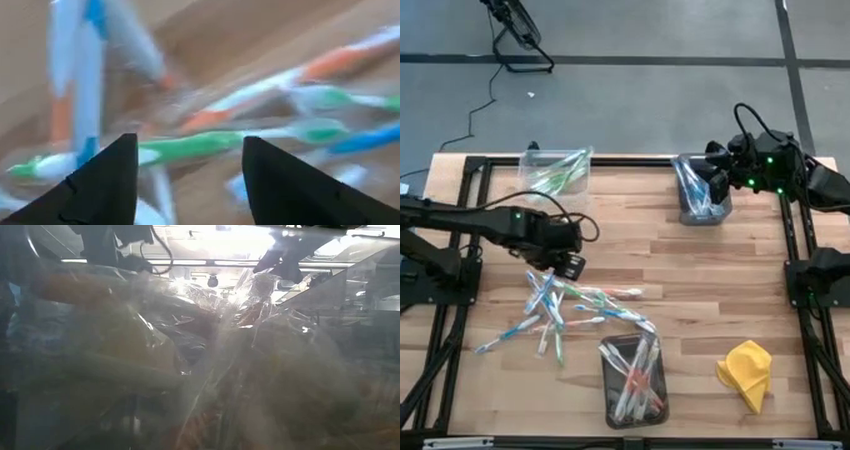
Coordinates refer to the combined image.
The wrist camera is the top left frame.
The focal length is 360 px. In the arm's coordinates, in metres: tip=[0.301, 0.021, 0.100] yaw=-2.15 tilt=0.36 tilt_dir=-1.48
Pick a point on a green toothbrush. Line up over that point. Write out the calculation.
Green toothbrush: at (210, 144)
Going straight down, the gripper lands at: (128, 106)
Gap right in the image ≈ 0.043 m
Gap up in the image ≈ -0.022 m
Image right, in the arm's axes = (cos(yaw), sin(yaw)) = (cos(-2.15), sin(-2.15)) = (-0.547, -0.837)
Image up, in the arm's axes = (-sin(yaw), cos(yaw)) = (0.837, -0.547)
Move = gap right · image right + gap up · image up = 0.043 · (-0.547, -0.837) + (-0.022) · (0.837, -0.547) = (-0.042, -0.024) m
New position = tip + move = (0.301, 0.021) + (-0.042, -0.024) = (0.259, -0.003) m
Length of the move = √((-0.042)² + (-0.024)²) = 0.048 m
Already lined up (within 0.02 m)? 0.048 ≥ 0.02, so no
